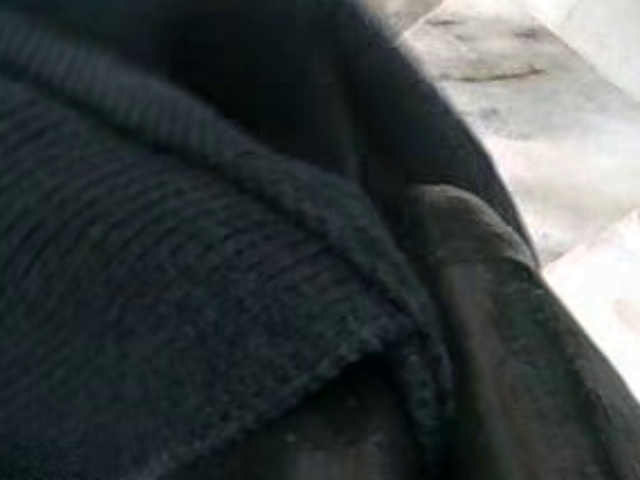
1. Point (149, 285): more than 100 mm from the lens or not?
No.
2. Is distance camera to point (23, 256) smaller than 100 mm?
Yes.
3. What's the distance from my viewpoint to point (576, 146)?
959 mm.
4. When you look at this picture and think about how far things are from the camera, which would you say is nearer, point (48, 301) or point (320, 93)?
Point (48, 301).
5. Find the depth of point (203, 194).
60 mm.
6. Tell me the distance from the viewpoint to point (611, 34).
1030 mm.
